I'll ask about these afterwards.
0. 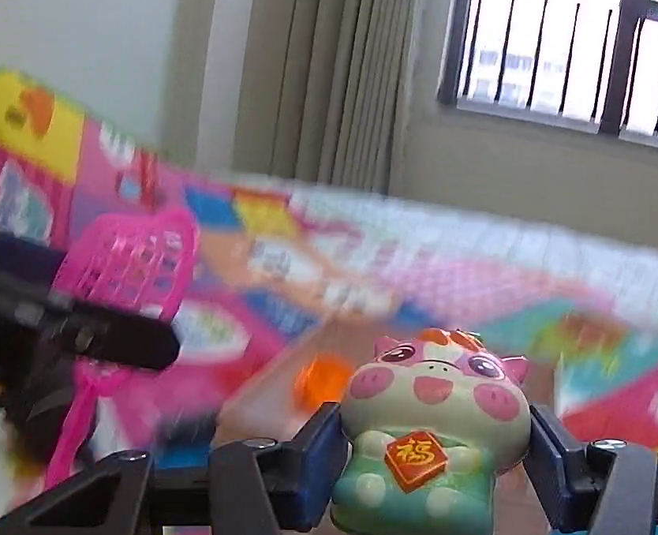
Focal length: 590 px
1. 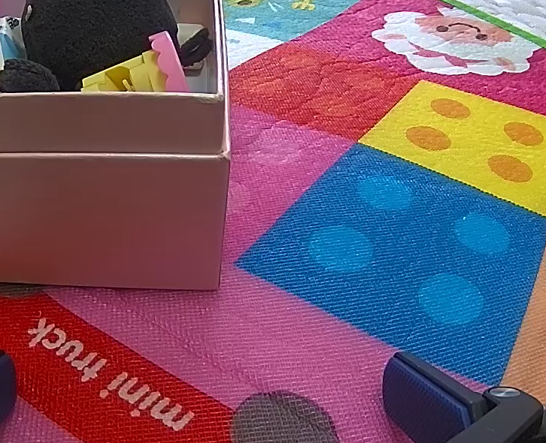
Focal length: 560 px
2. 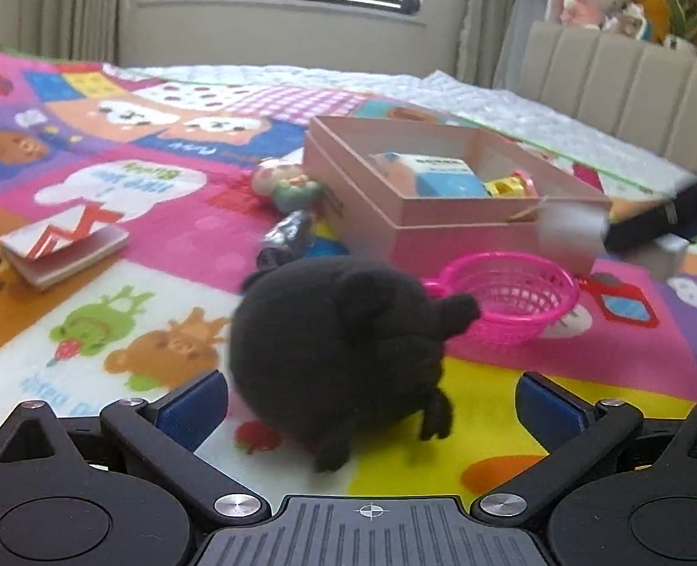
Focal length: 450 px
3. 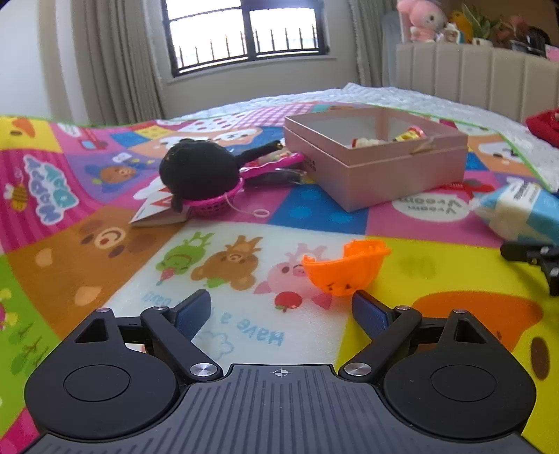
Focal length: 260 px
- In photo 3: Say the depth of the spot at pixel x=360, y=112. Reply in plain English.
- Approximately 0.40m.
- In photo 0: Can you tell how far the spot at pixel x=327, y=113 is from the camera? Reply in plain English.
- 2.23m, roughly.
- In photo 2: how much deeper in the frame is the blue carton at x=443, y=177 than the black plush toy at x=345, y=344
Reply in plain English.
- About 0.20m further away.
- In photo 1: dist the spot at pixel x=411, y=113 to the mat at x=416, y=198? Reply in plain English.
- Looks like 0.08m.
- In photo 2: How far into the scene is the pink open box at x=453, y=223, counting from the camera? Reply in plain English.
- Approximately 0.26m.
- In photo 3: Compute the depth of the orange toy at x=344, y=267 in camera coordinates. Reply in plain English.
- Estimated at 0.15m.
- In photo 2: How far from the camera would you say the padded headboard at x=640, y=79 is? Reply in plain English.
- I'd say 1.03m.
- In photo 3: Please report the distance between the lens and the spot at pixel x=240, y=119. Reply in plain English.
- I'd estimate 0.70m.
